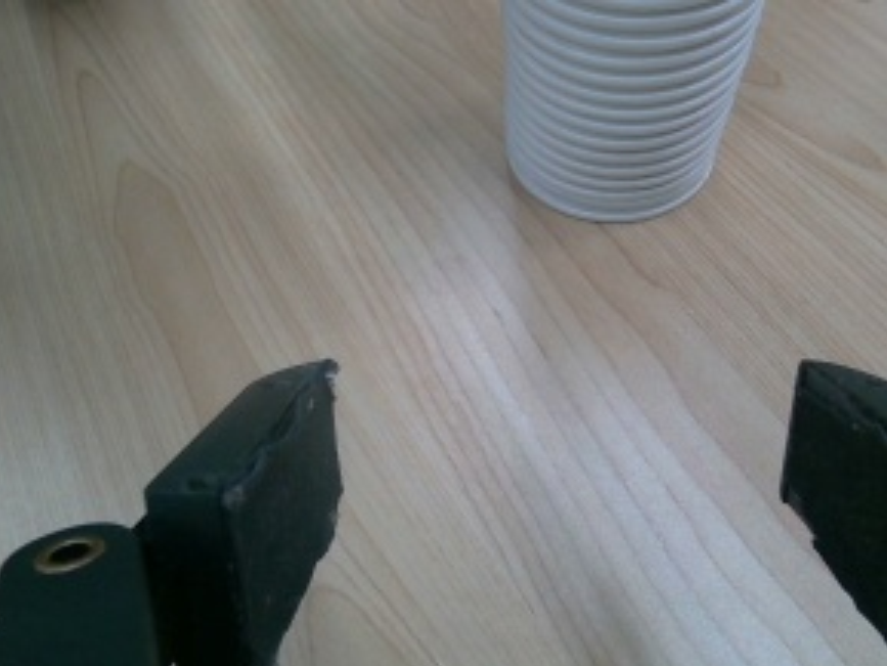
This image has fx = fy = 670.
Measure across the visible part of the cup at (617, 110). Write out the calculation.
Real size ≈ 6.7 cm
Edges: (504, 110), (728, 110)
Apparent size = 728 - 504 = 224 px
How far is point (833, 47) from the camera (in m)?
0.257
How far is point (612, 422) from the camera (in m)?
0.188
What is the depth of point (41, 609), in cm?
5.7
